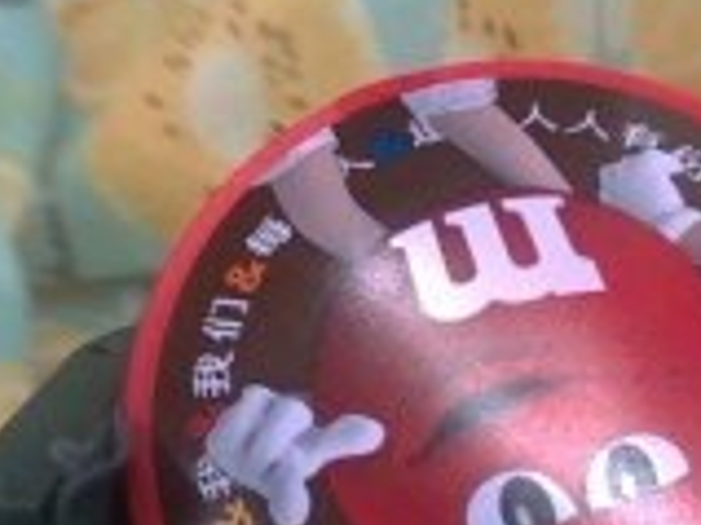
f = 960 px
1. Estimate the camera's range to the red-lidded candy tub located at (535, 447).
0.071m
2. Estimate the camera's range to the point at (425, 522).
0.070m
3. Estimate the camera's range to the point at (213, 297).
0.079m
4. Estimate the camera's range to the point at (341, 302).
0.076m
